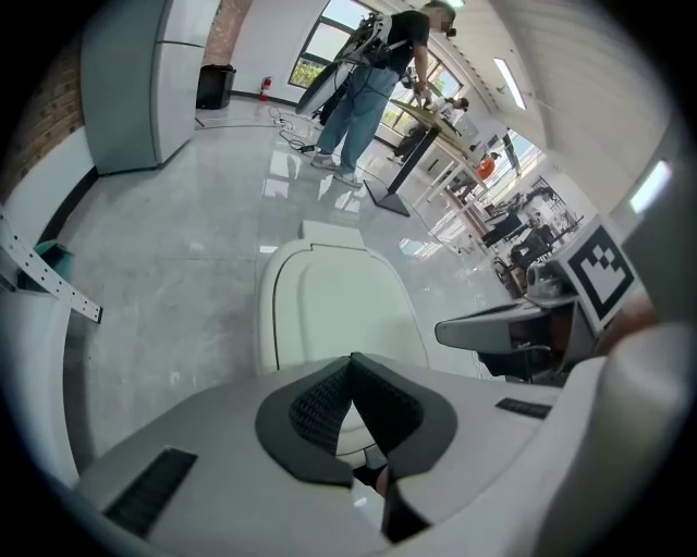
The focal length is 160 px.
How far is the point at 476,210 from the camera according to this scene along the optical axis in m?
3.510

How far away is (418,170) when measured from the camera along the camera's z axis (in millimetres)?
3253

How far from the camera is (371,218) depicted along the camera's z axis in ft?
3.559

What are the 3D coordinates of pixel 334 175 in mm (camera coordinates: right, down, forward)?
(-110, -785, 1161)

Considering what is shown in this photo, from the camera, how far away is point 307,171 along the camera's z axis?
1052 mm

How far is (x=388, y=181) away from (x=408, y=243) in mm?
979

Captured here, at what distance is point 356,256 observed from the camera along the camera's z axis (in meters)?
0.241

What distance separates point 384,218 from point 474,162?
825 mm

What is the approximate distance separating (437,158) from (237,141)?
4.733 meters

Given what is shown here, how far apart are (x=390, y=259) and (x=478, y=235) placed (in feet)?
10.461

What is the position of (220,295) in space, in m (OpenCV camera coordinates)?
(-0.420, 0.062, 0.458)

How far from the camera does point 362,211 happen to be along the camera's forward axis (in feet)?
3.523

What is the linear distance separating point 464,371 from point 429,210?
177.8 cm

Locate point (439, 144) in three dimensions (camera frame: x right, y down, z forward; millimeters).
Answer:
(1287, -1891, 1794)

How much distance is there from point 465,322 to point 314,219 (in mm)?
831

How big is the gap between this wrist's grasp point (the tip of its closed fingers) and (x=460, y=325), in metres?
0.099

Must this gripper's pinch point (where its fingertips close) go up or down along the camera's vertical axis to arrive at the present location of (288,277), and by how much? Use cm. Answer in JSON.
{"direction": "up", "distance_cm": 5.2}

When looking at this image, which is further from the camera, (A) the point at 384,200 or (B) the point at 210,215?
(A) the point at 384,200

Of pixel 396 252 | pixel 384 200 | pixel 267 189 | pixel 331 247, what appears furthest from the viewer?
pixel 384 200

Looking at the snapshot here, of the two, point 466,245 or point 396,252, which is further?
point 466,245

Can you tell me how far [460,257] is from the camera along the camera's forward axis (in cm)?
155.5

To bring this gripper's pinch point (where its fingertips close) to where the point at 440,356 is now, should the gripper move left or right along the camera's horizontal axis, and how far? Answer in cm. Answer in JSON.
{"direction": "right", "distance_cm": 47.9}

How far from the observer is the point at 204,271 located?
46.1 centimetres

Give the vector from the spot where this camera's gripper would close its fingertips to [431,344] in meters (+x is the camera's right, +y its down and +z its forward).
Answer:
(0.425, 0.303, 0.664)

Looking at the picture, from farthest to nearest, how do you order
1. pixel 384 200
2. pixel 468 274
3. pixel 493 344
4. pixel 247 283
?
pixel 468 274, pixel 384 200, pixel 247 283, pixel 493 344

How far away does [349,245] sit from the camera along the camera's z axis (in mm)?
248

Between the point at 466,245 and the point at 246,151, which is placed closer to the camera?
the point at 246,151
